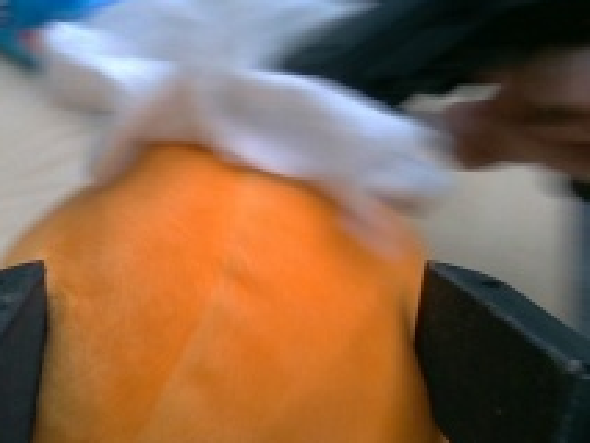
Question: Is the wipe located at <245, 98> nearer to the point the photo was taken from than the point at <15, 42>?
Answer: yes

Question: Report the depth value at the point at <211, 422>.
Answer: 9.4 centimeters

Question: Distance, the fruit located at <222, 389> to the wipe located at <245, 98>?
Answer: 5.2 centimeters

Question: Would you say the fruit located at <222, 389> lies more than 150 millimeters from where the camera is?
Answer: no

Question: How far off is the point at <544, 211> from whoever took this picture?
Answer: 34.7 centimeters

